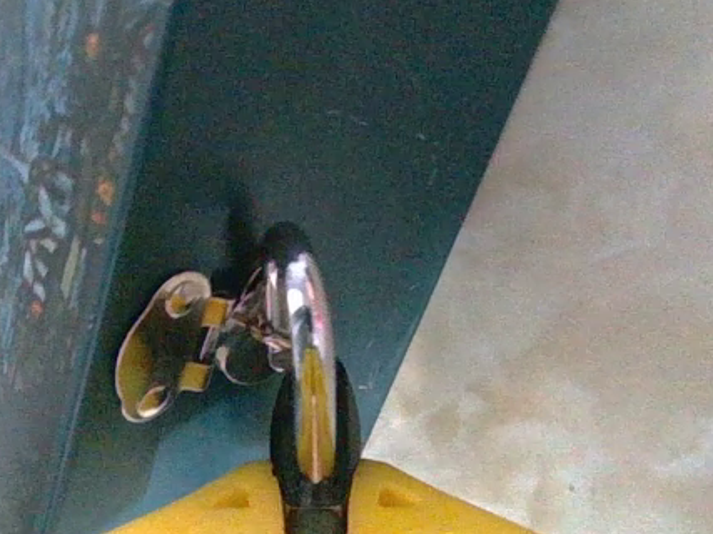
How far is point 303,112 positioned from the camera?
0.084 m

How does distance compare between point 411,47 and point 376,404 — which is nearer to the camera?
point 411,47

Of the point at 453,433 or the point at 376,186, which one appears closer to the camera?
the point at 376,186

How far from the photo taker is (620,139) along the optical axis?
0.110 m

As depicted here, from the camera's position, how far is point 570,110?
0.115m

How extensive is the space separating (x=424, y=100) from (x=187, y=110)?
0.042 m

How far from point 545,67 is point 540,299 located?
0.135 feet

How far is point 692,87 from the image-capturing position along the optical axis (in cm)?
10.3

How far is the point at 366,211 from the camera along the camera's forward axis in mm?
104

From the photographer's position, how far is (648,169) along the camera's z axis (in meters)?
0.107

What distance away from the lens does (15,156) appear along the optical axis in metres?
0.091

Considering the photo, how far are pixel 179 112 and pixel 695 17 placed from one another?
0.080 meters

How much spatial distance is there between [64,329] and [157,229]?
0.064ft

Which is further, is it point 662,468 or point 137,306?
point 662,468

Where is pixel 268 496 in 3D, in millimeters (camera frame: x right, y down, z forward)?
(-11, 28, 80)

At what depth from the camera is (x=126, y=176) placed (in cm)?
7.2

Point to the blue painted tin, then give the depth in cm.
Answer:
(339, 65), 8.5 cm

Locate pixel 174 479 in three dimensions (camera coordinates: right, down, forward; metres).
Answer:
(-0.029, 0.034, 0.103)

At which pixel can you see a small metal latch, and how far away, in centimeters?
(162, 341), 8.6 centimeters

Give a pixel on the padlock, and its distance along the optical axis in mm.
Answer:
(308,423), 82 mm
